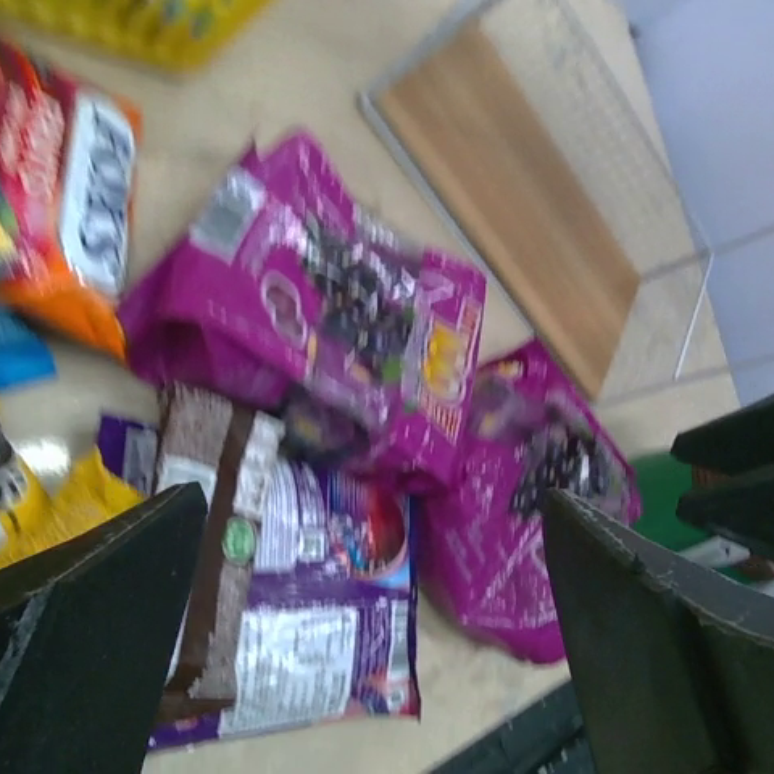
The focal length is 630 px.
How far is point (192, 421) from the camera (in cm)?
24.9
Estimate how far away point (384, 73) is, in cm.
45.9
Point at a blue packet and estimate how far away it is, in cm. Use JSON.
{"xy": [16, 358], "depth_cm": 24.7}
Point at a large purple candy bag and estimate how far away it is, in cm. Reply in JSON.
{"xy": [532, 439], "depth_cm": 35.4}
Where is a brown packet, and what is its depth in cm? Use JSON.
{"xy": [221, 444], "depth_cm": 25.6}
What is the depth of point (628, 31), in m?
0.823
